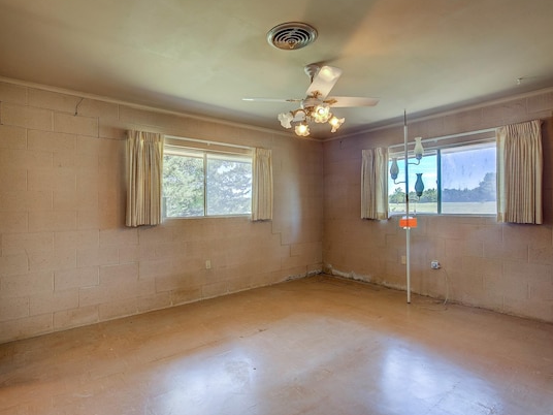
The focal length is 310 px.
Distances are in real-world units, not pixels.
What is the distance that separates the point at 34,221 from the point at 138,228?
41.1 inches

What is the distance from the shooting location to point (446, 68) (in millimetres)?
2904

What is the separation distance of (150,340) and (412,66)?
3.56 metres

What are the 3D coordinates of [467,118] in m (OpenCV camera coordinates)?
(2.44, -1.15, 4.12)

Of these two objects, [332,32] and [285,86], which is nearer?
[332,32]

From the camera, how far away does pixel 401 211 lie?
4.89 metres

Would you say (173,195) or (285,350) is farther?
(173,195)

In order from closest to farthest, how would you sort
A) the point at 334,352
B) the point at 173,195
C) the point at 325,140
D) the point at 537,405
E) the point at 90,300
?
1. the point at 537,405
2. the point at 334,352
3. the point at 90,300
4. the point at 173,195
5. the point at 325,140

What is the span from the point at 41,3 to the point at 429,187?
4.65 metres

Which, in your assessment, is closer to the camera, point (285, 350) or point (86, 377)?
point (86, 377)

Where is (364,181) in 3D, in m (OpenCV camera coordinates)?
(1.42, -0.43, 5.11)

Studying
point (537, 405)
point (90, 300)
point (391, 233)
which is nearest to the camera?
point (537, 405)

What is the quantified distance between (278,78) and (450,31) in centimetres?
141

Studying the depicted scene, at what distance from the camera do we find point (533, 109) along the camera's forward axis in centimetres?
365

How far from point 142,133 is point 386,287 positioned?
4190mm

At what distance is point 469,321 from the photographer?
3605mm

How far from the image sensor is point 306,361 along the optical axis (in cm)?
261

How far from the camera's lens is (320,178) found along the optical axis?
5891 millimetres

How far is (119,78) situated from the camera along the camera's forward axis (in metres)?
2.89

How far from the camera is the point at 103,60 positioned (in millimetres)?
2504

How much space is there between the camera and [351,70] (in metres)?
2.86

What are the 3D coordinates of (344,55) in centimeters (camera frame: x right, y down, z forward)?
(54, -124, 255)

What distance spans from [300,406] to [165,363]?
119 cm
